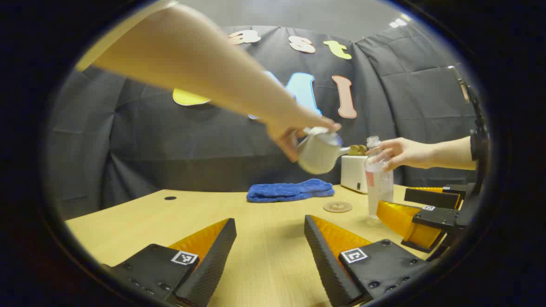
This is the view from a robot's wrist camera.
> Distance of the point at (270, 143) from the lens? Give it in inches. Number only.
27.5
> Range to the point at (148, 178)? Give it in inches. Number only.
23.9
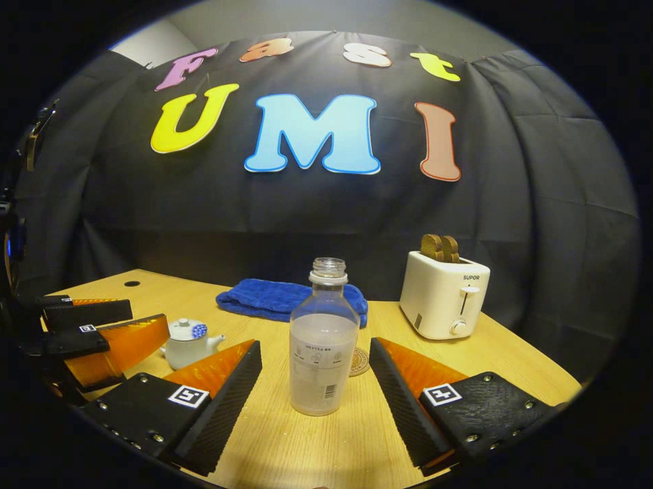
> Distance of the point at (175, 259) from the lens? Give it in inches. Number only.
21.7
> Range to the point at (189, 178)? Give it in inches. Number only.
20.2
